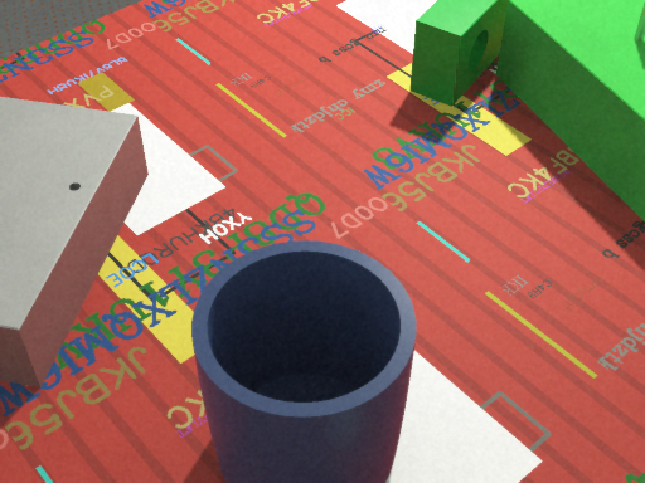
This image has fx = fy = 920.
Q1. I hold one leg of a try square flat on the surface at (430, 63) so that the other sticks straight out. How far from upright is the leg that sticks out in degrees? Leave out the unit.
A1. 90

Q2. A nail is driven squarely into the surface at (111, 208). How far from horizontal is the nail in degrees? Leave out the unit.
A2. 0

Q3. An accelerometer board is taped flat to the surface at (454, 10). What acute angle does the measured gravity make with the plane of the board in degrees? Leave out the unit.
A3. 90

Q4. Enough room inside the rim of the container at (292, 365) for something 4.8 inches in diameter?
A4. No

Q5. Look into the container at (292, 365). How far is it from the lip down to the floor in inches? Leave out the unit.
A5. 2.5

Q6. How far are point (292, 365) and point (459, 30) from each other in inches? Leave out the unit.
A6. 7.4

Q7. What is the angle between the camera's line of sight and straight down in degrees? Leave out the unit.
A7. 44

